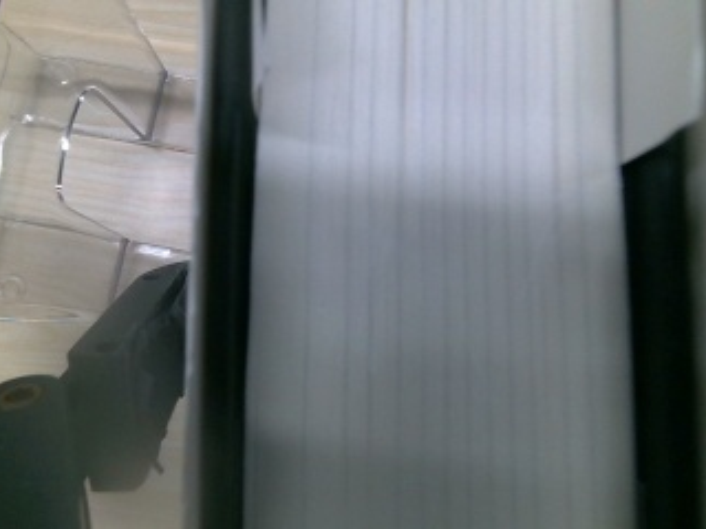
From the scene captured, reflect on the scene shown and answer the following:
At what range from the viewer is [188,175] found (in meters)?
0.256

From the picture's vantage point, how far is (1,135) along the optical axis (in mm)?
250

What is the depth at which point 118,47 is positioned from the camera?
0.822ft

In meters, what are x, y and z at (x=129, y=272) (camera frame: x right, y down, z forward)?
(-0.121, 0.004, 0.248)

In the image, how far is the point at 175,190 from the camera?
10.01 inches

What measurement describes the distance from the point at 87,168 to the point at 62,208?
0.026 metres

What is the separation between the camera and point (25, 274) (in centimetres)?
24.4

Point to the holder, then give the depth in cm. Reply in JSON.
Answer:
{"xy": [60, 188], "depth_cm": 25.0}

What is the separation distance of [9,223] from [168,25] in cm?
14.2

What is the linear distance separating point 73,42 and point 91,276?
13.0cm

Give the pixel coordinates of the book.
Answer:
(435, 274)

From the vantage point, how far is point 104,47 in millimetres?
252

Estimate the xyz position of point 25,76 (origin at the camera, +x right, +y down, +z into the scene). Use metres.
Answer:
(-0.187, -0.108, 0.254)

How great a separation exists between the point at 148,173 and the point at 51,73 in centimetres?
8.3

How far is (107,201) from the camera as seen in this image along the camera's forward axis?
251mm

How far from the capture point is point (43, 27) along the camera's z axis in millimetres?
245
